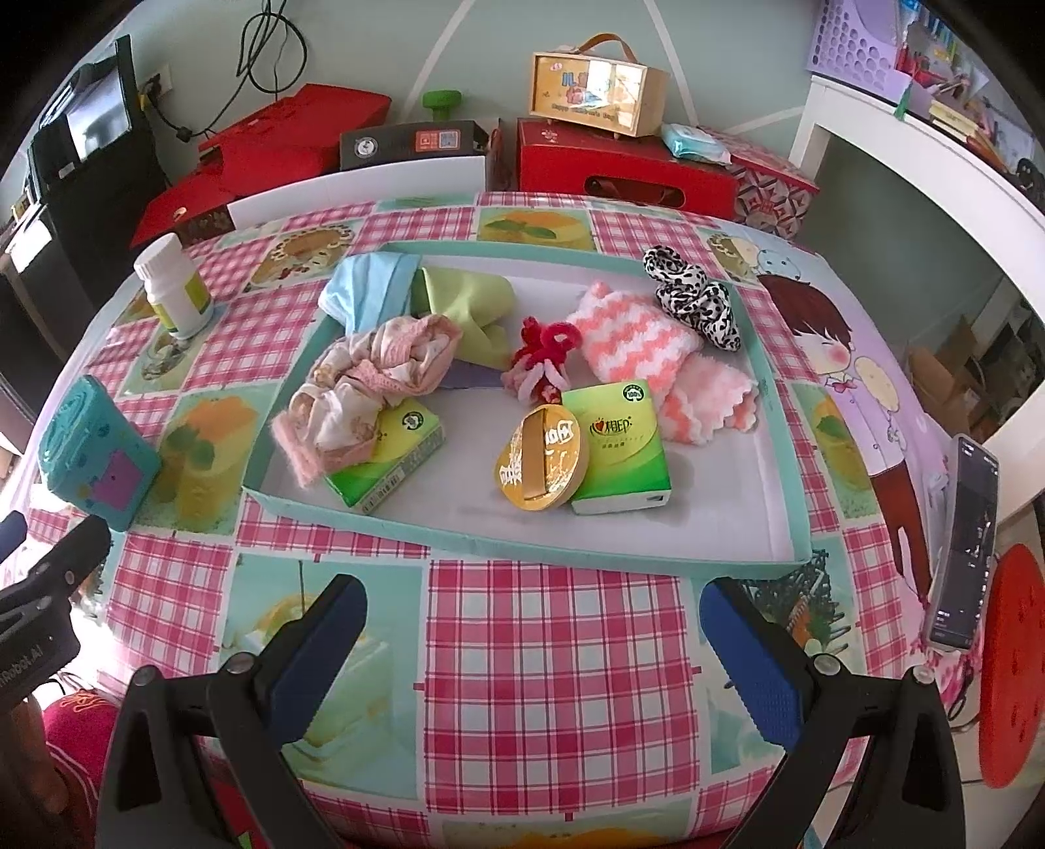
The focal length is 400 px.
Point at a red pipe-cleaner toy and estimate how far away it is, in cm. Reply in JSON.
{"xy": [546, 356], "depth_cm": 21.9}
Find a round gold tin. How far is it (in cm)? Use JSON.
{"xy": [539, 464], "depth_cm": 18.0}
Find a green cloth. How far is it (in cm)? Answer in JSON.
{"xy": [471, 301], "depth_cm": 21.1}
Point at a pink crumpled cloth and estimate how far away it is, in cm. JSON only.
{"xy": [366, 386], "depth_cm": 17.9}
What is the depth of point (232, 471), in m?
0.21
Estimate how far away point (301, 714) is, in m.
0.06
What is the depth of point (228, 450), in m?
0.21
